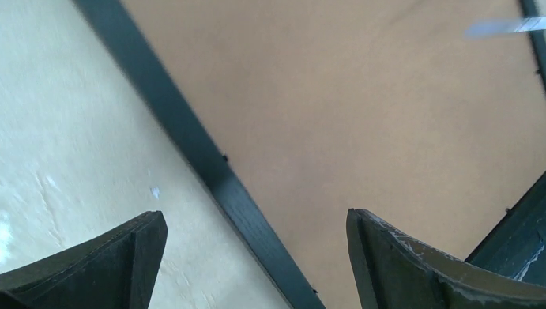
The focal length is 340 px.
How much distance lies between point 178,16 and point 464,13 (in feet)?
0.787

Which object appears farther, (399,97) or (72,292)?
(399,97)

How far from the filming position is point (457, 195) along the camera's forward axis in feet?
0.988

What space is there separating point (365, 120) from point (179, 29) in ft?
0.469

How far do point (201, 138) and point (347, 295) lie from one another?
165 mm

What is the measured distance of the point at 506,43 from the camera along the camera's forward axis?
31.4 centimetres

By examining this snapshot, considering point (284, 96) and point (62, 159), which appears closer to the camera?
point (62, 159)

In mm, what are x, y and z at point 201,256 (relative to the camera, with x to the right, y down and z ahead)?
(-49, 69, 228)

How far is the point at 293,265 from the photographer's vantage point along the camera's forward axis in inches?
9.25

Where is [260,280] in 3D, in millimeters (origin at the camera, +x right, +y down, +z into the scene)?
(-9, 92, 248)

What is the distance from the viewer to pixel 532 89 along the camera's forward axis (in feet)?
1.106

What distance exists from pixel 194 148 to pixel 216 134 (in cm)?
1.6

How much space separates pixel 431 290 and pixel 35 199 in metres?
0.203

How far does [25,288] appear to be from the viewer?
0.217ft

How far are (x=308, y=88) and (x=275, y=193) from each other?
74 millimetres

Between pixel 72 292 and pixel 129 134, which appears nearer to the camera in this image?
pixel 72 292

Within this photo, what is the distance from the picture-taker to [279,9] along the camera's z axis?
0.220m

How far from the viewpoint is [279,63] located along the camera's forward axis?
8.75 inches

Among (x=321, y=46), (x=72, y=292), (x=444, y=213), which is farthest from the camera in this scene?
(x=444, y=213)

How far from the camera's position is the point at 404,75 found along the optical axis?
26.5cm

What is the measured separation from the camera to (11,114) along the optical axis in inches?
7.12

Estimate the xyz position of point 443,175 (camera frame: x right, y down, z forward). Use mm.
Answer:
(148, 18, 292)

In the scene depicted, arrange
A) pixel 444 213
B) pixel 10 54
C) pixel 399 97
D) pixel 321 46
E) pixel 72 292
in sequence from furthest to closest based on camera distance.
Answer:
pixel 444 213 → pixel 399 97 → pixel 321 46 → pixel 10 54 → pixel 72 292
